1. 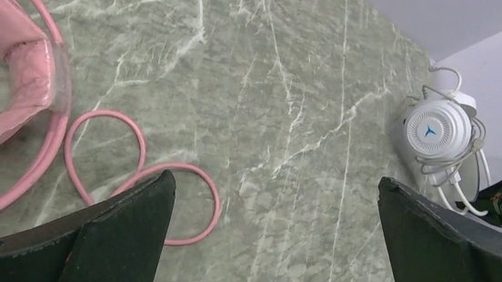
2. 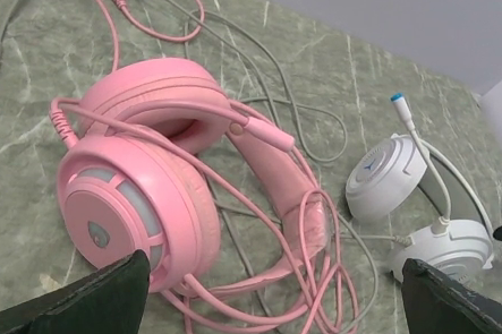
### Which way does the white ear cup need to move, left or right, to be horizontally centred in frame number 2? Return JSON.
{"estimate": "left"}

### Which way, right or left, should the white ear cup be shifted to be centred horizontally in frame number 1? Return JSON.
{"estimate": "left"}

